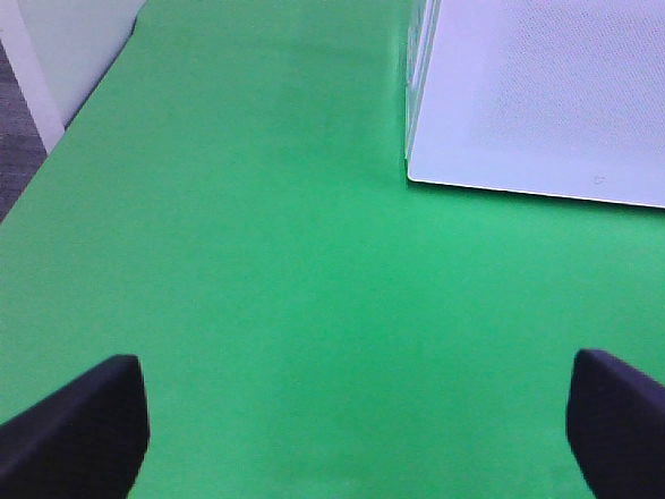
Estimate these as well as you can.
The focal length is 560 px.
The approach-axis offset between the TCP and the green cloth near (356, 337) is 28.3 centimeters.
